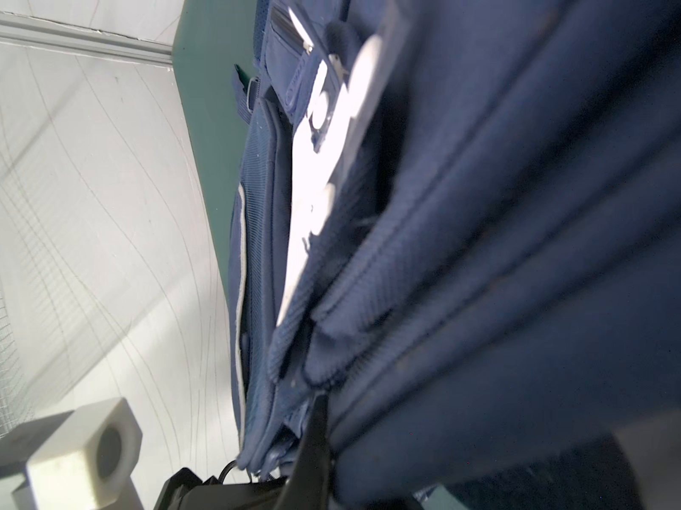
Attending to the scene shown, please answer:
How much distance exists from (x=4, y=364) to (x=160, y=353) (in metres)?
0.211

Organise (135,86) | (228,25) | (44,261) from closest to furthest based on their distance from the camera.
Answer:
(228,25)
(44,261)
(135,86)

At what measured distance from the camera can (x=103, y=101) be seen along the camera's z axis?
519 mm

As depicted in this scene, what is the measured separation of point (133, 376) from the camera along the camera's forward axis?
1.704 ft

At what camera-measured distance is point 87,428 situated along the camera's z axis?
0.116m

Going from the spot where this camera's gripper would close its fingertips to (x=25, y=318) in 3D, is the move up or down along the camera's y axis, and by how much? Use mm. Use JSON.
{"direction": "down", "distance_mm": 45}

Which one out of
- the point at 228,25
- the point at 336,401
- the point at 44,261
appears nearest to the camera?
the point at 336,401

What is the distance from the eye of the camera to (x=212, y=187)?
53.0cm

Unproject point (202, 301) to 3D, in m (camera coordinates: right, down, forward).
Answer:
(-0.300, 0.094, 0.607)

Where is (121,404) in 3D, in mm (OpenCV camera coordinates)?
(-104, 66, 131)

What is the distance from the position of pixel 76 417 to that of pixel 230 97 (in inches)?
15.68

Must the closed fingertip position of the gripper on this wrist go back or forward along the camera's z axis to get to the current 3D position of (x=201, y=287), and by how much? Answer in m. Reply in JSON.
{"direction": "forward", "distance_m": 0.511}

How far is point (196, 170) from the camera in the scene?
1.916ft

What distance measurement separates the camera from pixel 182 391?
1.884 ft

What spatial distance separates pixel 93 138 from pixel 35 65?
0.419ft

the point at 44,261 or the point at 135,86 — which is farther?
the point at 135,86

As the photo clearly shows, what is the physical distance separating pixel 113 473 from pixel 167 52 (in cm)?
72.4

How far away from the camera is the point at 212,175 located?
1.704 feet

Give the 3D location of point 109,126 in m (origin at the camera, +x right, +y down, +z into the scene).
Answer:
(-0.442, -0.229, 0.523)

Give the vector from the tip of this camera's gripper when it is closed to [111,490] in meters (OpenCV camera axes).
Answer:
(-0.091, 0.041, 0.018)

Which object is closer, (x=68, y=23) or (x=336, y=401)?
(x=336, y=401)

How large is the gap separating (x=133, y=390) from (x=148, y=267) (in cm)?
21.6

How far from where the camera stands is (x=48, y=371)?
446 mm

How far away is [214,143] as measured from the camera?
1.591 ft

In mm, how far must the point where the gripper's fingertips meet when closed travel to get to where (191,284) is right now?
589

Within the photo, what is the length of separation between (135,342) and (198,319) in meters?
0.117

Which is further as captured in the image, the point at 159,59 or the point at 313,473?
the point at 159,59
